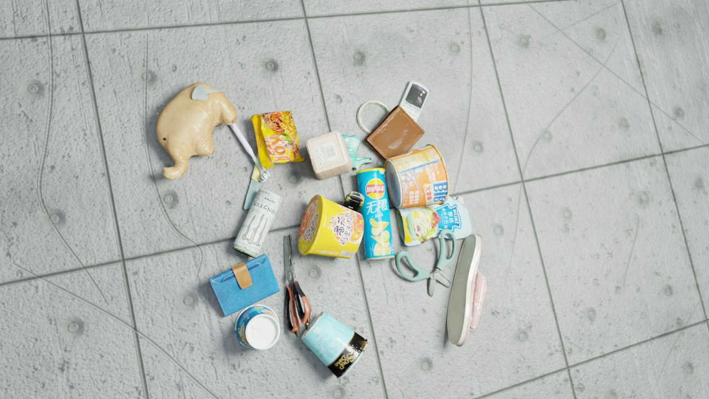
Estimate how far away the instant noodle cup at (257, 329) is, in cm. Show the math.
Edge pixels: (234, 328), (280, 328)
Actual size parallel to the image plane ≈ 9.7 cm
Size in pixels = 280 - 234 = 46 px
Focal length ≈ 510 px
Distance = focal length × actual size / size in pixels = 510 × 9.7 / 46 = 107.5 cm
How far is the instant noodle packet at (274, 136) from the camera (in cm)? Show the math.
Edge pixels: (269, 112), (281, 163)
Actual size parallel to the image plane ≈ 12.0 cm
Size in pixels = √((281 - 269)² + (163 - 112)²) = 52 px
Distance = focal length × actual size / size in pixels = 510 × 12.0 / 52 = 117.7 cm
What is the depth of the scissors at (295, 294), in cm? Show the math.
Edge pixels: (289, 234), (289, 331)
Actual size parallel to the image plane ≈ 21.2 cm
Size in pixels = 331 - 234 = 97 px
Distance = focal length × actual size / size in pixels = 510 × 21.2 / 97 = 111.5 cm
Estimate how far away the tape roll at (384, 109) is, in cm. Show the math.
Edge pixels: (381, 101), (358, 126)
Actual size parallel to the image plane ≈ 8.3 cm
Size in pixels = √((381 - 358)² + (126 - 101)²) = 34 px
Distance = focal length × actual size / size in pixels = 510 × 8.3 / 34 = 124.5 cm
